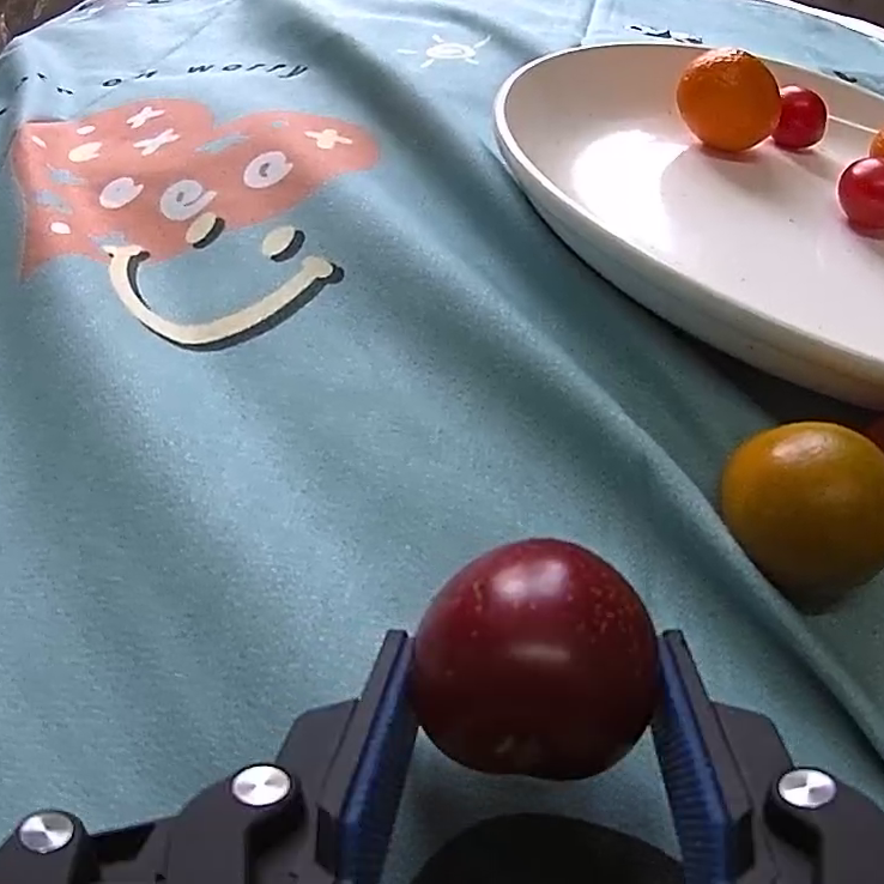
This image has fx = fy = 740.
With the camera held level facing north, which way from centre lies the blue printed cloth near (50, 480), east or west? west
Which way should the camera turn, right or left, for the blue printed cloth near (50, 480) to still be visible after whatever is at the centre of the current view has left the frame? left
